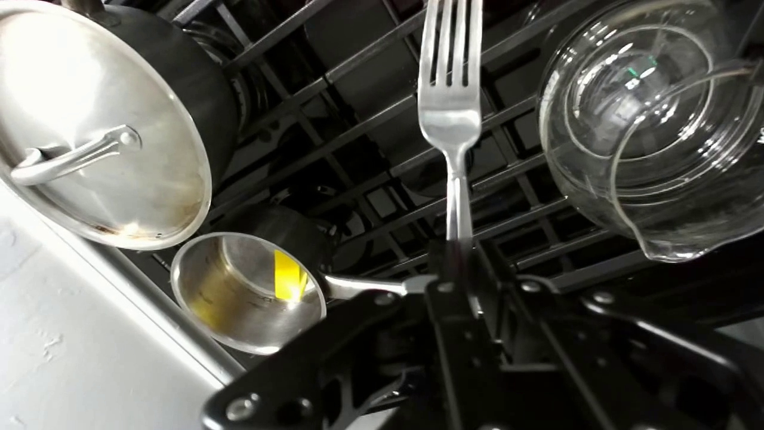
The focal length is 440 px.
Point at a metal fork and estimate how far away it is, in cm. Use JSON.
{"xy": [449, 96], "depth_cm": 18.0}
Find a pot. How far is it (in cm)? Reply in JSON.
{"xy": [117, 115], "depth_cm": 30.0}
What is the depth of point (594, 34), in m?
0.29
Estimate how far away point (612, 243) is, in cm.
44.4
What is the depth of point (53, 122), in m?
0.31
